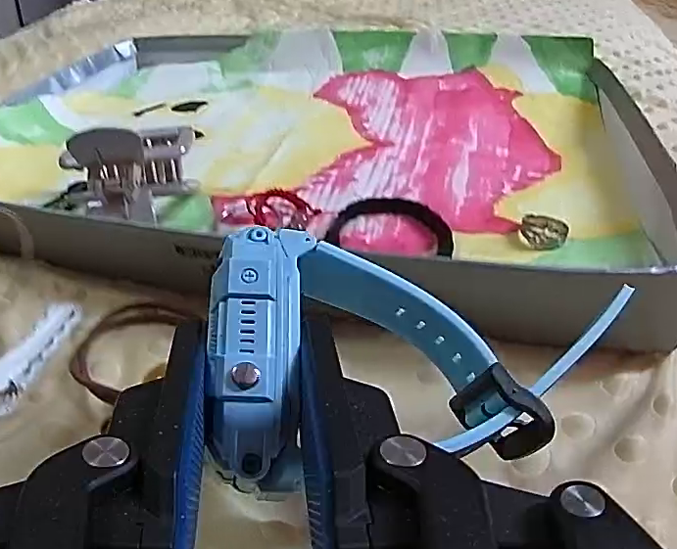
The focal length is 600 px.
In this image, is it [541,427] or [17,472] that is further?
[17,472]

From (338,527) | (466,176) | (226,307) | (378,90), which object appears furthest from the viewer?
(378,90)

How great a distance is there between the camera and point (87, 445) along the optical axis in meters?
0.076

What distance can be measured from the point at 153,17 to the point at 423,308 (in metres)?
0.507

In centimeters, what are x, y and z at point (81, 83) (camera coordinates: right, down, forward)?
(-17.8, -13.1, 37.7)

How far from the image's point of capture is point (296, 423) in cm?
10.3

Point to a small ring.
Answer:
(543, 230)

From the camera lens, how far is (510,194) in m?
0.274

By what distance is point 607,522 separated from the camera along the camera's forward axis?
0.067 metres

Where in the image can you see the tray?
[533, 292]

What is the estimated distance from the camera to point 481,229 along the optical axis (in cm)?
24.8

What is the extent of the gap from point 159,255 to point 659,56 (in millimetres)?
487

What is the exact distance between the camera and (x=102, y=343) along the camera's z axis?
19.3cm

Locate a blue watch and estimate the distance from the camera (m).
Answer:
(254, 297), 0.111 m

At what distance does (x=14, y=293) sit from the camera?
20.8 centimetres

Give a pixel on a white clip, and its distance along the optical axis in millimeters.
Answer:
[28, 350], 182 millimeters

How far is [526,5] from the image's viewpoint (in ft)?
1.879

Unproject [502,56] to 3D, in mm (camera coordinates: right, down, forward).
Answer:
(111, -138, 367)

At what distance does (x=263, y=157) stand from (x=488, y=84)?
0.516ft

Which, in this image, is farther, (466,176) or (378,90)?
(378,90)

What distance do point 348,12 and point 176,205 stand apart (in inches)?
16.65
